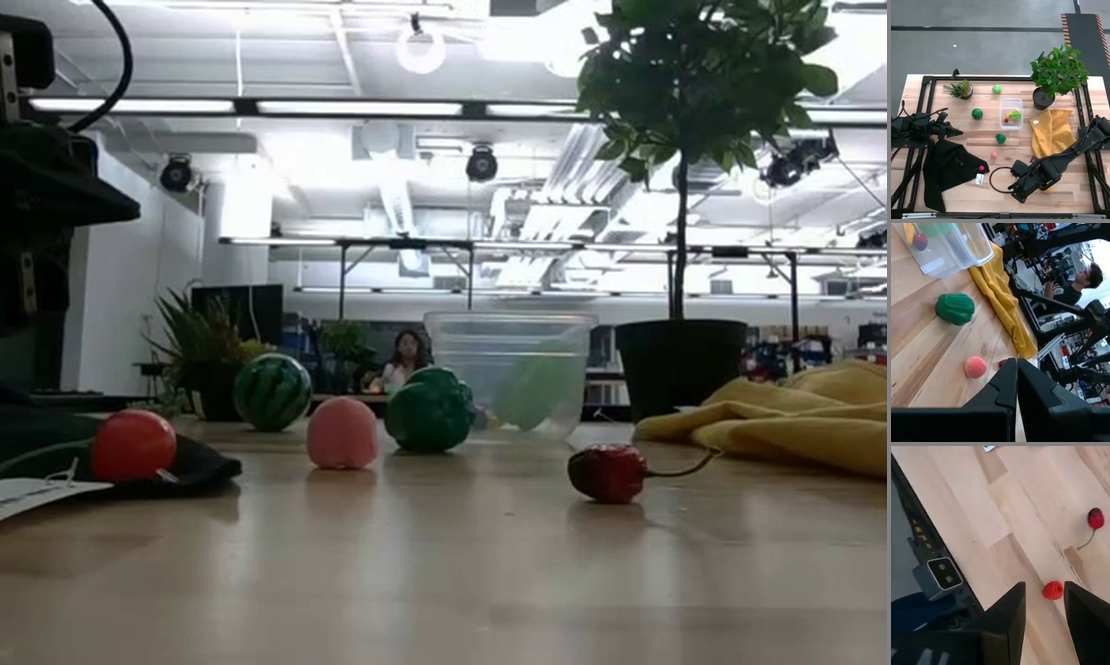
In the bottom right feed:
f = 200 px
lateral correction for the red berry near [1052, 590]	Right
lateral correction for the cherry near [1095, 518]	Right
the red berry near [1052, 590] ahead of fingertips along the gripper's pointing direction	4.5 in
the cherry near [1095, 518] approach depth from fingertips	5.2 in
